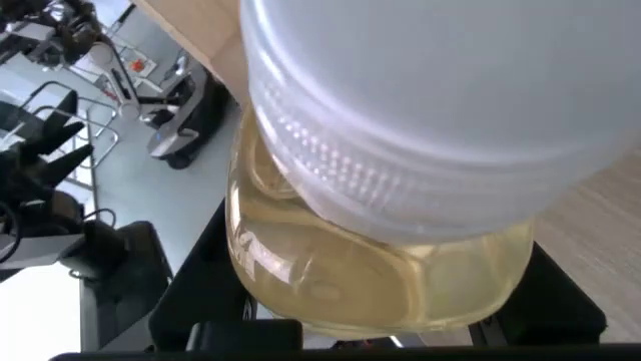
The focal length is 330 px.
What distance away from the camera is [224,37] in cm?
85.0

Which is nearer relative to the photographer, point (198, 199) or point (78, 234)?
point (78, 234)

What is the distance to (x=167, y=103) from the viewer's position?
2.059 metres

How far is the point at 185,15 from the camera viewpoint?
0.783 metres

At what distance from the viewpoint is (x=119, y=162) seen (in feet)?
8.785

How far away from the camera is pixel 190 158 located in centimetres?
208.9

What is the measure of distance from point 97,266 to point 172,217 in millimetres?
1510

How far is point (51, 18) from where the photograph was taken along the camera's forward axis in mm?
1309

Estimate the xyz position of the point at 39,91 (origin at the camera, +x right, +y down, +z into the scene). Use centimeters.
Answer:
(-235.8, -74.1, 272.7)

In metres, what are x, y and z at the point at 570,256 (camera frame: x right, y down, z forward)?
(0.222, 0.068, 0.289)

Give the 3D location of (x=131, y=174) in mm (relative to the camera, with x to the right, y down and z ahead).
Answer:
(-1424, -37, 2465)

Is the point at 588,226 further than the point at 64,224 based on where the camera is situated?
No

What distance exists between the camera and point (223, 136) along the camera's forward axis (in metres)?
2.041

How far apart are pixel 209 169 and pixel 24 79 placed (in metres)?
2.094

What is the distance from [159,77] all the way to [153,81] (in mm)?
70

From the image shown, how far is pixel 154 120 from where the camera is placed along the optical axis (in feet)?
7.015

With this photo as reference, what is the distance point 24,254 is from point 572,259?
0.655m

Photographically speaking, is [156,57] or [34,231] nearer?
[34,231]

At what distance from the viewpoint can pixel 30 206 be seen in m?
0.445

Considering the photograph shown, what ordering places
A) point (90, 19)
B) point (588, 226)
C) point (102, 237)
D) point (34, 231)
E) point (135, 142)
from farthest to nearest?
point (135, 142)
point (90, 19)
point (102, 237)
point (34, 231)
point (588, 226)

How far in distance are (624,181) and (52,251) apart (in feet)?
2.300

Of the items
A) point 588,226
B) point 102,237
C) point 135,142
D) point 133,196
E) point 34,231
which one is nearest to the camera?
point 588,226

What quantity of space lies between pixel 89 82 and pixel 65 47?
2.557 metres
